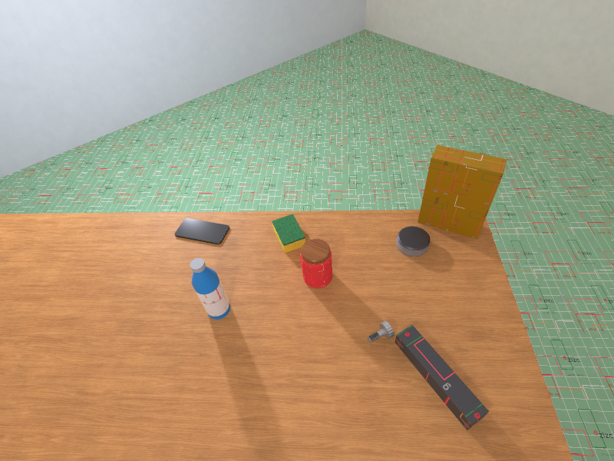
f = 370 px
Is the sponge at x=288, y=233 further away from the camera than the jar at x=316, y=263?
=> yep
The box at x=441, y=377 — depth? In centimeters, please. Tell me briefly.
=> Around 74 cm.
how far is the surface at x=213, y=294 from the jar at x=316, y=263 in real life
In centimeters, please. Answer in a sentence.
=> The distance is about 24 cm.
